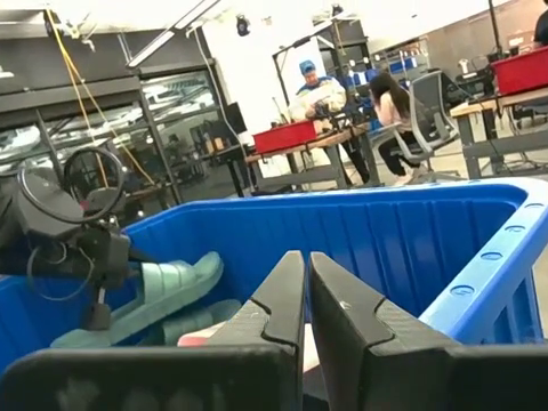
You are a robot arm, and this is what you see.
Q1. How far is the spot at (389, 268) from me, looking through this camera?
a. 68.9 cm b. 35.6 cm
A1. b.

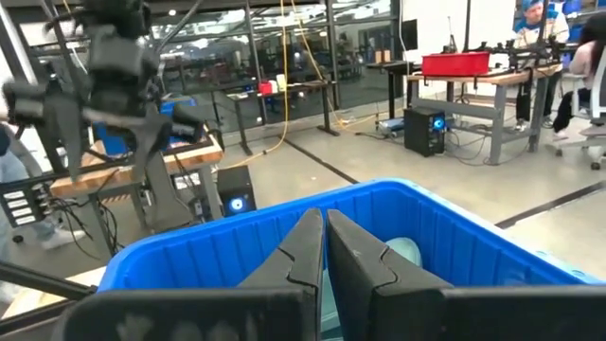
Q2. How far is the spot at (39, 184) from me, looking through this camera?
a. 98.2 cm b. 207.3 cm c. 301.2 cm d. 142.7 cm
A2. d.

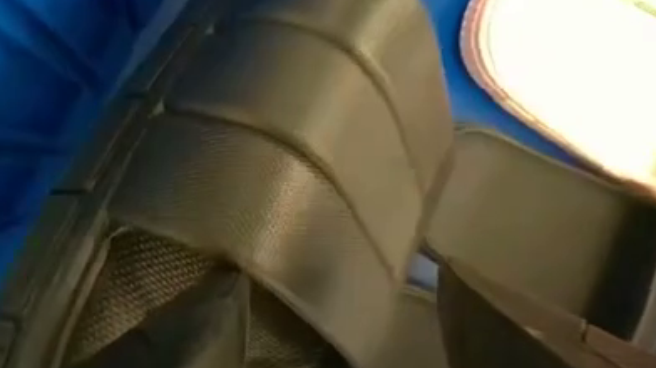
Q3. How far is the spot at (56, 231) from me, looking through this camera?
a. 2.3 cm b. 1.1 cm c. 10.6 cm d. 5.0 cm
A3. c.

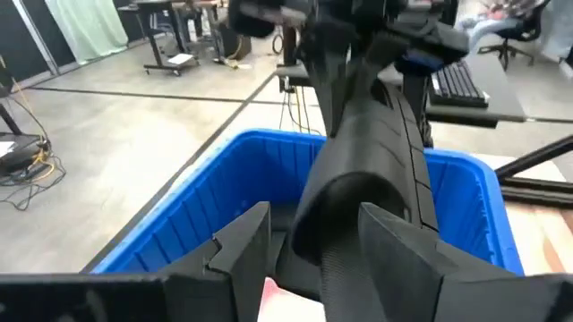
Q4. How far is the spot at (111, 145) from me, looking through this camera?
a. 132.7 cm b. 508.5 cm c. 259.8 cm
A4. c.

